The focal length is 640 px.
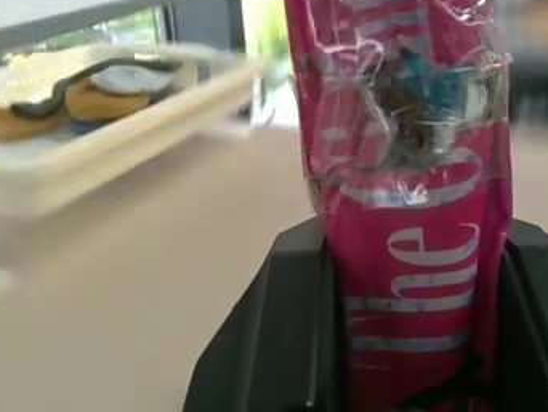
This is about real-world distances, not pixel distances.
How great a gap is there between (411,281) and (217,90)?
51.9 cm

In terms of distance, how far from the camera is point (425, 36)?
0.206ft

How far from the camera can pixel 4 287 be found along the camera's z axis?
0.470 metres

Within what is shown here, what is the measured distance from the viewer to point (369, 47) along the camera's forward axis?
6.4 centimetres

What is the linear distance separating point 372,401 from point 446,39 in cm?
4.3

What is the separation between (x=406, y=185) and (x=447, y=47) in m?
0.015

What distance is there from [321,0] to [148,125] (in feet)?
1.485

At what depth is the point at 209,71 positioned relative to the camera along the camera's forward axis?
2.161ft

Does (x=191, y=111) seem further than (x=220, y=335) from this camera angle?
Yes

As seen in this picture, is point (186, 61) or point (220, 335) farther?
point (186, 61)

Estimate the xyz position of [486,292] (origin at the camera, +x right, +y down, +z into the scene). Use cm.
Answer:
(2.5, 1.0, 7.2)

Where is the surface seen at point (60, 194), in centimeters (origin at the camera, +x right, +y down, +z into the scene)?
(-14.4, -0.8, 44.6)

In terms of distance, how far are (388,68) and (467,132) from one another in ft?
0.035

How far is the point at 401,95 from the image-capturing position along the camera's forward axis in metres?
0.065

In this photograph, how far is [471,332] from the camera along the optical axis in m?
0.073

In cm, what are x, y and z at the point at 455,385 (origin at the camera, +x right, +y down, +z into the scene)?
(2.2, 2.1, 7.4)

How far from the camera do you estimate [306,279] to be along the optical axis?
0.072m

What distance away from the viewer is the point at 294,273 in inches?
2.94

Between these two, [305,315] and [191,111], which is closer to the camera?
[305,315]

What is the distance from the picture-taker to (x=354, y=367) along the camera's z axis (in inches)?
2.95
